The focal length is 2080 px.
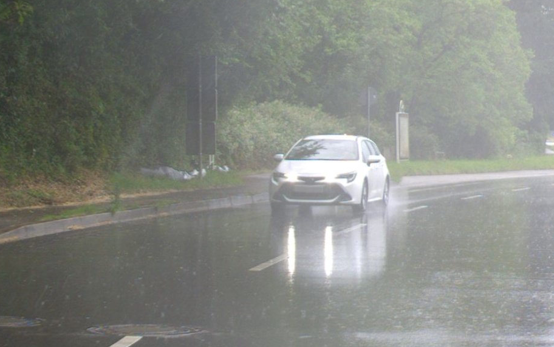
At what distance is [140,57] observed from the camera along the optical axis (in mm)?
42590

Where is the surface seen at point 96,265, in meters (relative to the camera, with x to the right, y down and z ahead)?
(-3.34, 1.68, 38.81)

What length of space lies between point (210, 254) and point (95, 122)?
11.1 meters

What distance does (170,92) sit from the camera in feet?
153

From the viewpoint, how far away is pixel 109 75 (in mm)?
39713

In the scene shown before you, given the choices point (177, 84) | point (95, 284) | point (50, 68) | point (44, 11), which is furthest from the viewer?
point (177, 84)

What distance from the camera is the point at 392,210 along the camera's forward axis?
1532 inches

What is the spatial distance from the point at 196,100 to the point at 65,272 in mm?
11024

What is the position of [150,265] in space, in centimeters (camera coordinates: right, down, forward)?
(-268, 193, 4435)

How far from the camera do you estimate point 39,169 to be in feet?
119

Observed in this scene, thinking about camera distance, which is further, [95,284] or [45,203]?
[95,284]

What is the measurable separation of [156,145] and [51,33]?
10375 mm

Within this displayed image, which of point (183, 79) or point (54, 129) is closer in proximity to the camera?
point (54, 129)

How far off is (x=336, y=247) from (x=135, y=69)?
5737 mm

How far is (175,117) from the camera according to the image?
1947 inches

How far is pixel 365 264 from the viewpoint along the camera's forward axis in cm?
3892

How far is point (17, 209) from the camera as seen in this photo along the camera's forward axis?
108 feet

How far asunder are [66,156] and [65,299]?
2.59 m

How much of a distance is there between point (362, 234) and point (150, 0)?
19.7ft

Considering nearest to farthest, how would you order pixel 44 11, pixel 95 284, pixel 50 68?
pixel 44 11 → pixel 50 68 → pixel 95 284

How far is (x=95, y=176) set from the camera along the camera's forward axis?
3969cm

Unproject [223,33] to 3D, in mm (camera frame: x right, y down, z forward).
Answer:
(-1170, -3049, 45734)
